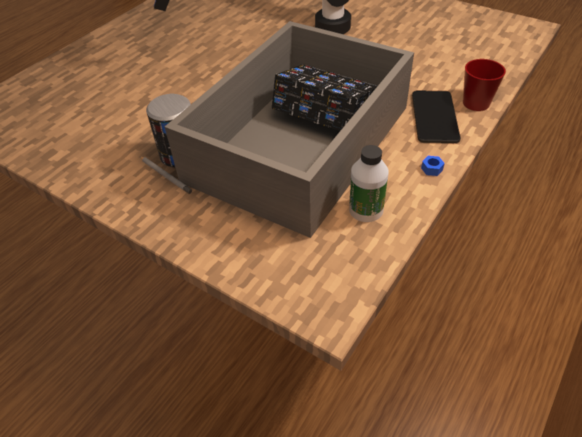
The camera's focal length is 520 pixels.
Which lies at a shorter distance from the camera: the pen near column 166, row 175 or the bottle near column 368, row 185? The bottle.
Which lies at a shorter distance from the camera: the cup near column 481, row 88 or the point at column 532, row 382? The cup near column 481, row 88.
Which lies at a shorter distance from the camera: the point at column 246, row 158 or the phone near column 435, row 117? The point at column 246, row 158.
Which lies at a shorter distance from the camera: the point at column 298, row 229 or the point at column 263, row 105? The point at column 298, row 229.
